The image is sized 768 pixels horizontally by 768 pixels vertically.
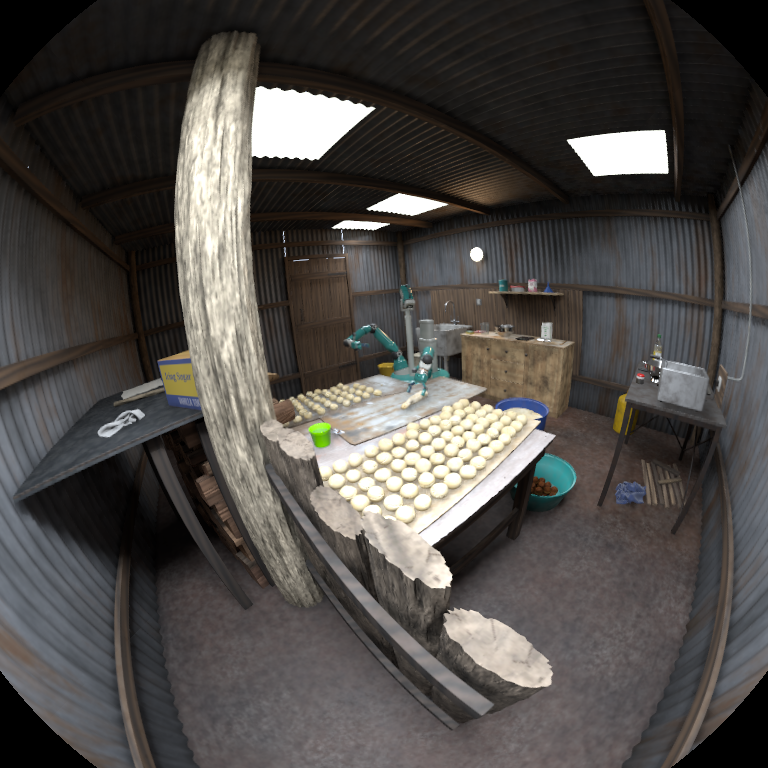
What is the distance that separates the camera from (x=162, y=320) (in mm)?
2745

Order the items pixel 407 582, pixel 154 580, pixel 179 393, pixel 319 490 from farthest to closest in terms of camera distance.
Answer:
pixel 154 580 > pixel 179 393 > pixel 319 490 > pixel 407 582

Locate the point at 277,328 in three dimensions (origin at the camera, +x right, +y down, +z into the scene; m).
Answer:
(-1.450, -0.756, 3.705)

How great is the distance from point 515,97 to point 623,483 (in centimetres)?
261.0

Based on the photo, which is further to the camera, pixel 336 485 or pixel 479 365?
pixel 479 365

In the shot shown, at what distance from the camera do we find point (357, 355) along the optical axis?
14.770 feet

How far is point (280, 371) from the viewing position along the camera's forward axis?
3868mm

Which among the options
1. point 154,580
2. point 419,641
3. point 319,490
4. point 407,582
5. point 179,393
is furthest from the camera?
point 154,580

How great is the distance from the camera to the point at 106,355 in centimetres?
151.2

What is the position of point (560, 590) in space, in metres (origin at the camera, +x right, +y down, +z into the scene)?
(0.896, 1.048, 1.006)

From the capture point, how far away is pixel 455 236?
3699 millimetres

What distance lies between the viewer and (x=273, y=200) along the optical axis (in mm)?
2263

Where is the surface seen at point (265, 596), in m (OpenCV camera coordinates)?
(-0.636, 1.141, 1.166)

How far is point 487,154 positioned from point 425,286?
9.257 feet

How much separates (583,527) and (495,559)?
2.100 ft

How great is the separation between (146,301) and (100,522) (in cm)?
285.0

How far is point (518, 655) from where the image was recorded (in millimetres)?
217

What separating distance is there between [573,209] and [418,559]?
3.51 metres

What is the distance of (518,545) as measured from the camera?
54.09 inches

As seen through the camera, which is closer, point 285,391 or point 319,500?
point 319,500

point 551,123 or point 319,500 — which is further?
point 551,123

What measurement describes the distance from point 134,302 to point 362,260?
3.33 metres

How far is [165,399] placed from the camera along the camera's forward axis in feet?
3.56
